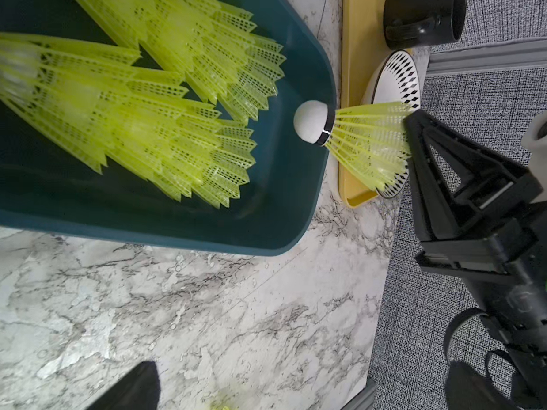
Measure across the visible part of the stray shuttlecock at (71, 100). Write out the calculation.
True span ≈ 5.0 cm
Endpoints: (49, 139), (103, 44)
Span in pixels = √((103 - 49)² + (139 - 44)²) = 109 px
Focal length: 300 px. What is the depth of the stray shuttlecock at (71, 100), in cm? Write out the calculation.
Distance = focal length × true span / span in pixels = 300 × 5.0 / 109 = 13.8 cm
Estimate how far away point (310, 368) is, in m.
0.442
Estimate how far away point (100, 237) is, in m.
0.132
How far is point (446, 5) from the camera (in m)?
0.387
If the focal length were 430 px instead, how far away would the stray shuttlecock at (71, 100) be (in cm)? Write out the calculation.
Distance = focal length × true span / span in pixels = 430 × 5.0 / 109 = 19.7 cm
